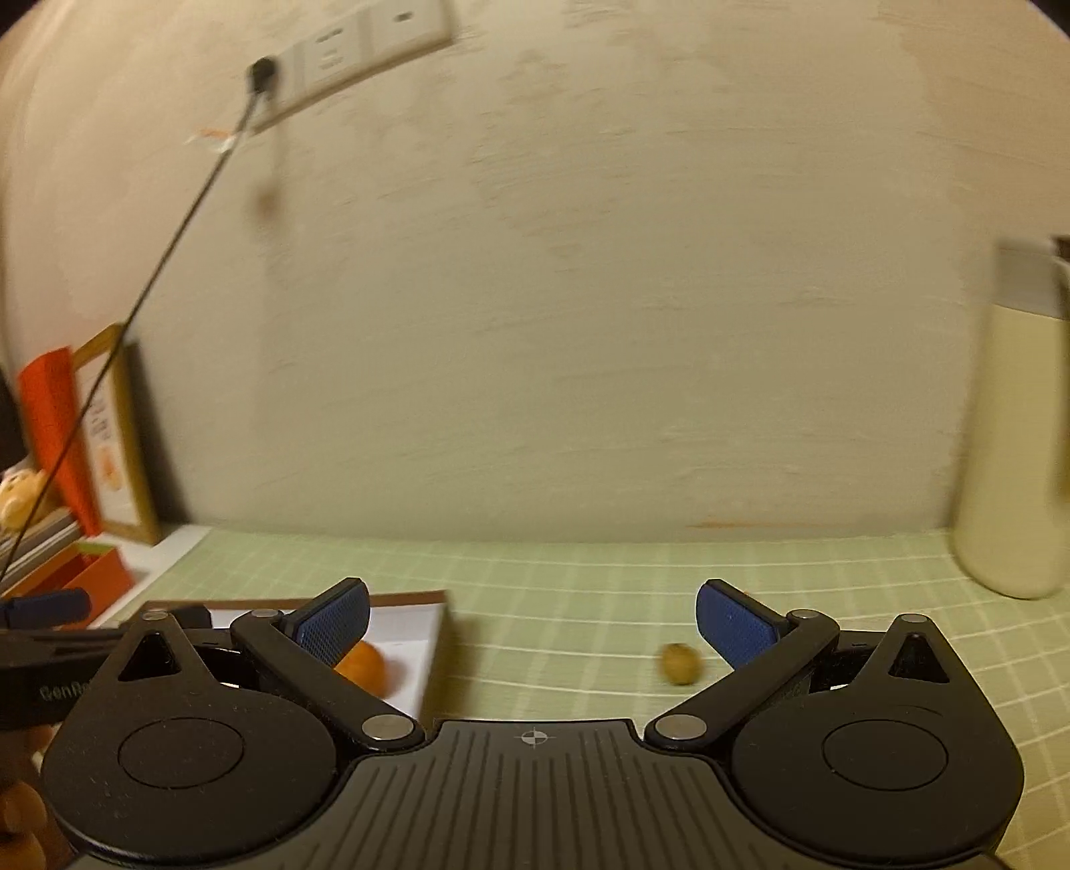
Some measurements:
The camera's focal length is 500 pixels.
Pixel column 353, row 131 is 41.8 cm above the tabletop.
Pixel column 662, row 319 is 18.8 cm above the tabletop.
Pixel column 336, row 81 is 48.3 cm above the tabletop.
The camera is 24.6 cm above the tabletop.
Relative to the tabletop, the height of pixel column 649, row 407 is 11.5 cm.
